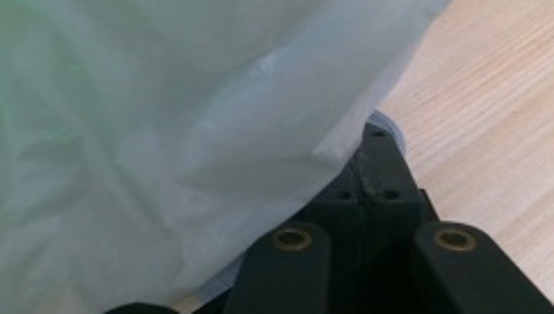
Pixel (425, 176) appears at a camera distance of 15.8 centimetres.
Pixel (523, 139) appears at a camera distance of 16.4 centimetres.
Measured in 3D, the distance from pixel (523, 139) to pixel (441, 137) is 2.8 centimetres.
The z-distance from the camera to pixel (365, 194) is 8.3 centimetres.
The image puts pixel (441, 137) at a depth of 16.5 centimetres.
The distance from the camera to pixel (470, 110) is 17.0 centimetres.
